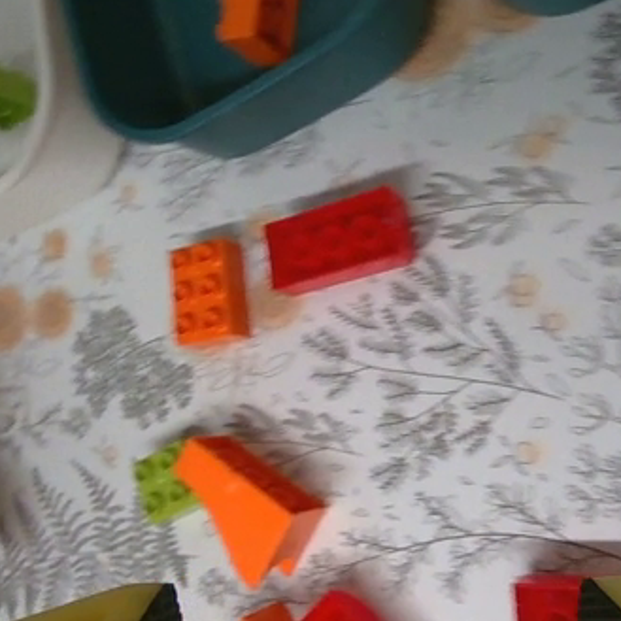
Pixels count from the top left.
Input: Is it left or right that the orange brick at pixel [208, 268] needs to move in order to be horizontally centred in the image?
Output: Right
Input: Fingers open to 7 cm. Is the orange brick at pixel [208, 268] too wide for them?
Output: No
